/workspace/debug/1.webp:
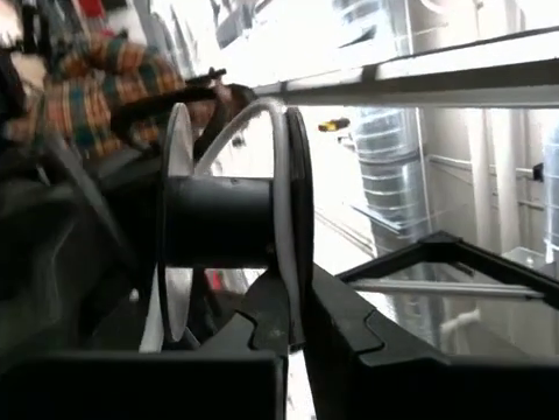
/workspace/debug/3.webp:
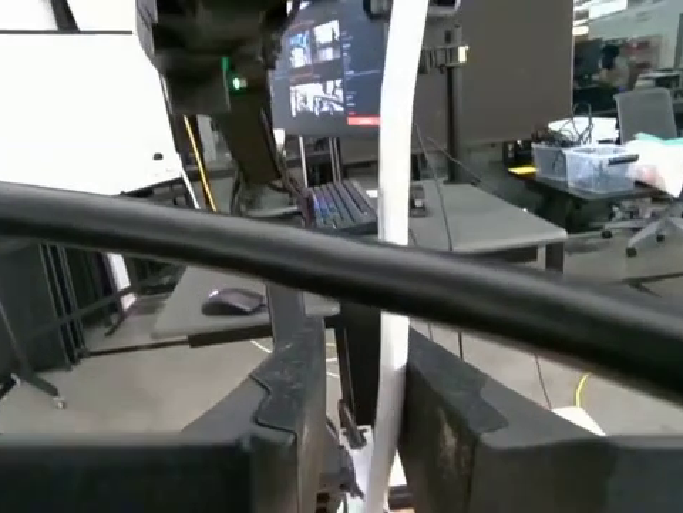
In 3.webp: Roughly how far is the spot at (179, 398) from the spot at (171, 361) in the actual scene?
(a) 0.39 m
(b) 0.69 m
(a)
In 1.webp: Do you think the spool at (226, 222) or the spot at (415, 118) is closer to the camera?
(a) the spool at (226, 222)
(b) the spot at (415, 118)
(a)
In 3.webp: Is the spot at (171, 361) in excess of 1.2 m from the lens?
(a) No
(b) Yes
(b)
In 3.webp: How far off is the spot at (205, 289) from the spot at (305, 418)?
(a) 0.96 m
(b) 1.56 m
(a)
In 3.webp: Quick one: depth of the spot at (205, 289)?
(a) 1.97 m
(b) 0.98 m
(b)
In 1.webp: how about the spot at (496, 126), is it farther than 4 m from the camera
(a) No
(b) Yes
(a)
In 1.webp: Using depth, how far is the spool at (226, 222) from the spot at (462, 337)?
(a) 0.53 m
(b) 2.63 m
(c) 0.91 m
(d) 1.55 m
(b)
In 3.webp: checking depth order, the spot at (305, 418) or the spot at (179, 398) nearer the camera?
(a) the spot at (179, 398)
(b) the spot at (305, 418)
(b)
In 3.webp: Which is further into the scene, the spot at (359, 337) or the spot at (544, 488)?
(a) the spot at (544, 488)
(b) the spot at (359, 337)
(b)
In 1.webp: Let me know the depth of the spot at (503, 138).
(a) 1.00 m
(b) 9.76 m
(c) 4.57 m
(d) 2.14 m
(d)
